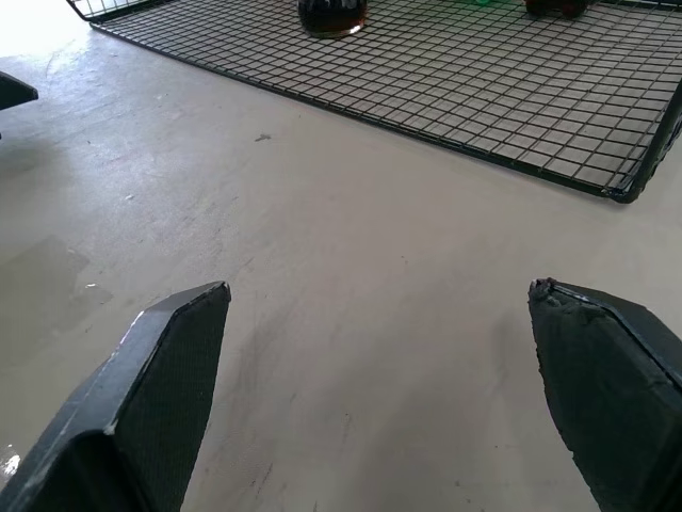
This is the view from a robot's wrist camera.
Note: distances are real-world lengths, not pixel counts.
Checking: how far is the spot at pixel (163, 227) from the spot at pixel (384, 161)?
Best guess: 100 mm.
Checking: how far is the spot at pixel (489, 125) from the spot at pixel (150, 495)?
Best guess: 201 mm.
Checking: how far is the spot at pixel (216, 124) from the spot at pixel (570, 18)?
Best guess: 256 mm.
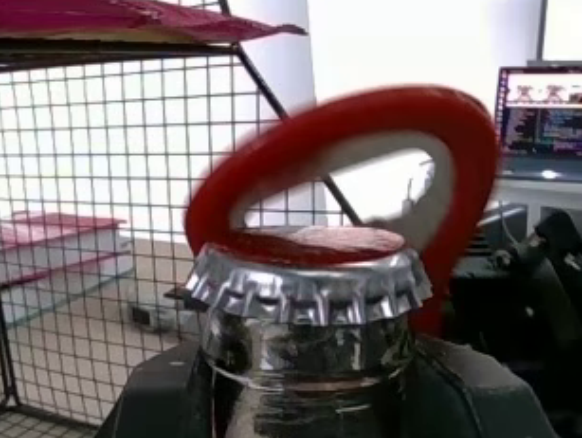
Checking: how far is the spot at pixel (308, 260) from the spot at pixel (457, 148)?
Best guess: 24 mm.
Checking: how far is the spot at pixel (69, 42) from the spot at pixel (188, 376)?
Best guess: 166 mm.
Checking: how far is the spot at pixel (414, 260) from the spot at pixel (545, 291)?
Best guess: 91 mm.
